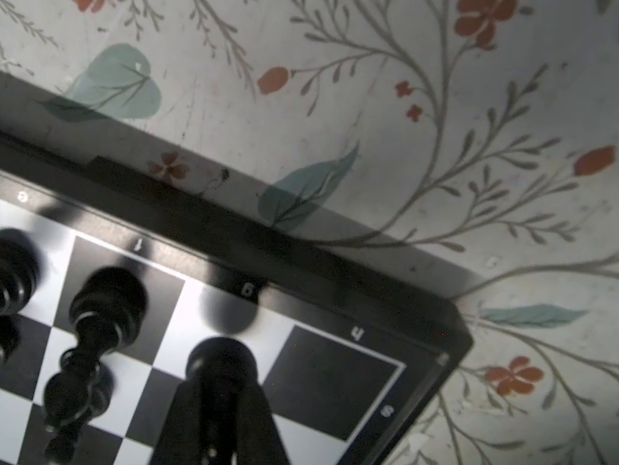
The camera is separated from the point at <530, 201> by 0.127 m.
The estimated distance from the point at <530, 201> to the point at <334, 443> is 0.087 m.
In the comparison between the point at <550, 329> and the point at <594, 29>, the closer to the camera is the point at <594, 29>.
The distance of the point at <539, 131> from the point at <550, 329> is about 0.060 m.
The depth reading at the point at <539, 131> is 0.118 m.
